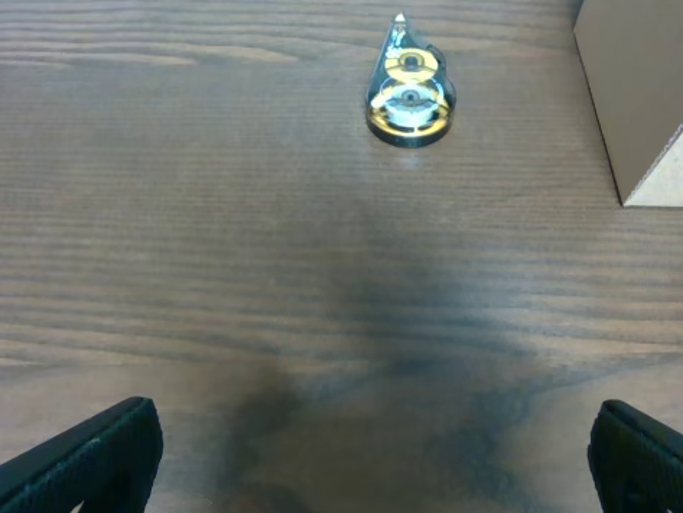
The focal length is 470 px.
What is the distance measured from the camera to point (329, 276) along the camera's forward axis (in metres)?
0.207

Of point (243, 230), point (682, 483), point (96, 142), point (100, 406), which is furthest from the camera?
point (96, 142)

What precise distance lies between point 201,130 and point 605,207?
209 millimetres

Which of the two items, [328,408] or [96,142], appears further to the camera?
[96,142]

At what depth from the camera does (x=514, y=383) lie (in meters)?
0.178

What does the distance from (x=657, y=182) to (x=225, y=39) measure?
25.2 centimetres

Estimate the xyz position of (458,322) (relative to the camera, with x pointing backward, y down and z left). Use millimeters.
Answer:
(-192, 28, -49)

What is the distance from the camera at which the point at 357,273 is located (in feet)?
0.678

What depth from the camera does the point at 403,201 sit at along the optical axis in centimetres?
22.4

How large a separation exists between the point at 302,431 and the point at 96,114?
209mm

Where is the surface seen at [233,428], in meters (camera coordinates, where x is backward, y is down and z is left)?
(-0.179, 0.065, 0.040)

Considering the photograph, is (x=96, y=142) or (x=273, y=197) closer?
(x=273, y=197)

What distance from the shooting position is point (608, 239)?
0.206 metres

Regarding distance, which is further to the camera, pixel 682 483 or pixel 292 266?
pixel 292 266

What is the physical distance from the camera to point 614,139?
0.219m

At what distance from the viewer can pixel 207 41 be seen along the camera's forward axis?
0.293 m

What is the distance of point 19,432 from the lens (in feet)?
0.605

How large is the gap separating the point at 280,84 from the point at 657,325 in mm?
225

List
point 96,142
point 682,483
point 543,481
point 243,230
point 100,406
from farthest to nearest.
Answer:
point 96,142, point 243,230, point 100,406, point 543,481, point 682,483

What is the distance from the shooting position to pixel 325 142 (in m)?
0.246

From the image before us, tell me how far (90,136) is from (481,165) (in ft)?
0.680

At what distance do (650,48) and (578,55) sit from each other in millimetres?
85

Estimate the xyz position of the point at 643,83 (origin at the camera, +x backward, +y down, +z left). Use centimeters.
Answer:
(-19.3, -7.5, -13.0)
